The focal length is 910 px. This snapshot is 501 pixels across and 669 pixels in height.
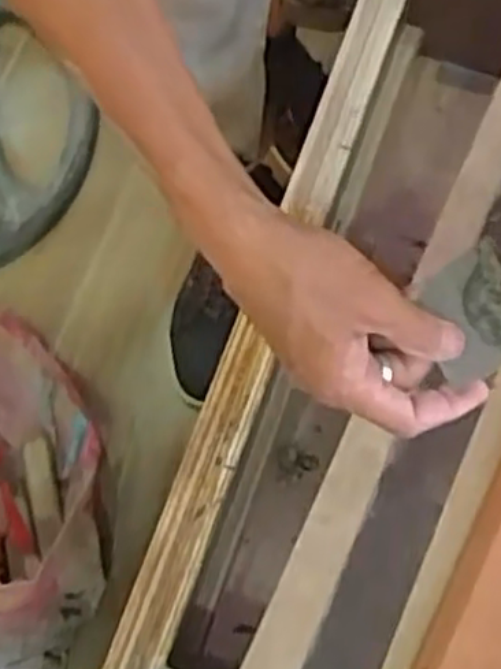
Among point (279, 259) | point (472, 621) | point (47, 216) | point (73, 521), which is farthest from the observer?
point (47, 216)

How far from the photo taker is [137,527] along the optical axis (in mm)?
992

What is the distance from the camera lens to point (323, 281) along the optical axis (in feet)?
1.35

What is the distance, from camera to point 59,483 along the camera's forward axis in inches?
37.23

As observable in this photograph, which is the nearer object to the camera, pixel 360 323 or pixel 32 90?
pixel 360 323

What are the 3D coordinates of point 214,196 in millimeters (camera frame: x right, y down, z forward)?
(-16, -60, 390)

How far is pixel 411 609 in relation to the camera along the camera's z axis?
59.1 cm

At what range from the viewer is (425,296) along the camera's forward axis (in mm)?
465

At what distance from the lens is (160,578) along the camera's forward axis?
0.62 metres

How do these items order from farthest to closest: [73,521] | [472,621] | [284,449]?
1. [73,521]
2. [284,449]
3. [472,621]

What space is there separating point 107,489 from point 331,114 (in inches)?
19.44

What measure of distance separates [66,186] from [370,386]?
71.3 cm

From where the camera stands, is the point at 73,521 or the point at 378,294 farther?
the point at 73,521

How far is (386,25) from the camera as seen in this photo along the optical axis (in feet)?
2.32

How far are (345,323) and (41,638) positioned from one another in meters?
0.60

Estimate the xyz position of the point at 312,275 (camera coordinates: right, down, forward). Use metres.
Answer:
(0.028, -0.027, 0.408)

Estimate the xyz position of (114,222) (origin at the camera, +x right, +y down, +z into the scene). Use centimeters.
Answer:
(-16.2, -13.4, 107.2)

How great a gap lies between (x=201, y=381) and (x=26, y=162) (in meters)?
0.34

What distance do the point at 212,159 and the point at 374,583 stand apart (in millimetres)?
325

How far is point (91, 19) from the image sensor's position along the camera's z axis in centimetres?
36.5

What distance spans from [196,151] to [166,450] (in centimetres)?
68.0

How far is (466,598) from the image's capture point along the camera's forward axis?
0.58m

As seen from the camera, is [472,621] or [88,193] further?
[88,193]
